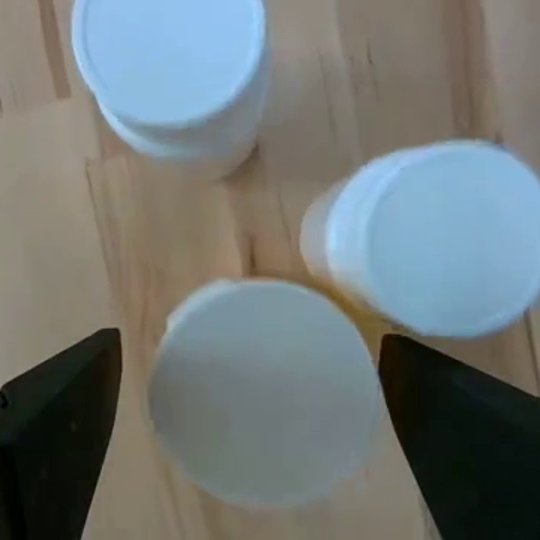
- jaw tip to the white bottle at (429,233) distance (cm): 4.5
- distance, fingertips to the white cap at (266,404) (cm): 1.8
